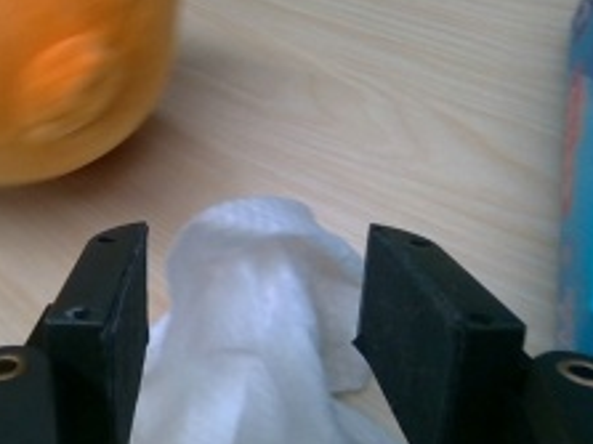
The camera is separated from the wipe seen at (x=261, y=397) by one hundred twenty-eight millimetres.
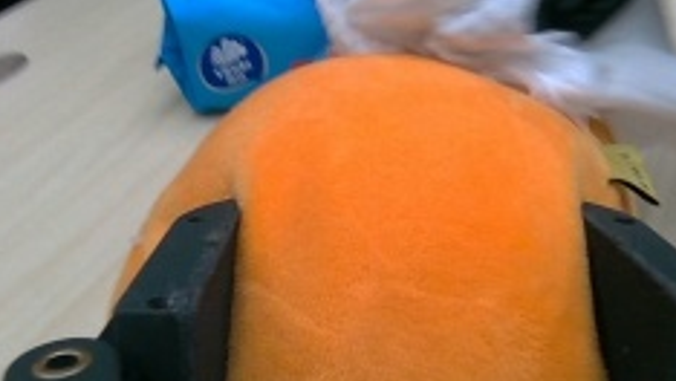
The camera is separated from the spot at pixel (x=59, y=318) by two hundred forty millimetres.
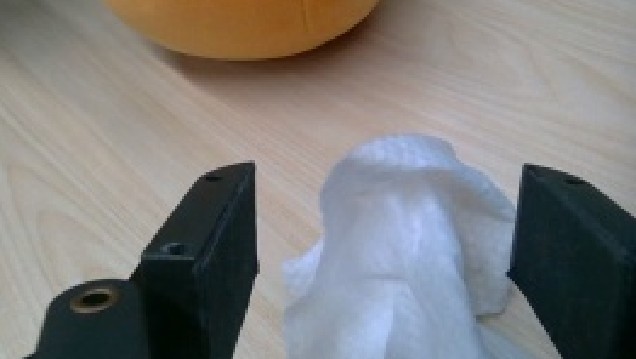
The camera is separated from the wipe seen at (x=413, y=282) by one hundred twenty-eight millimetres.
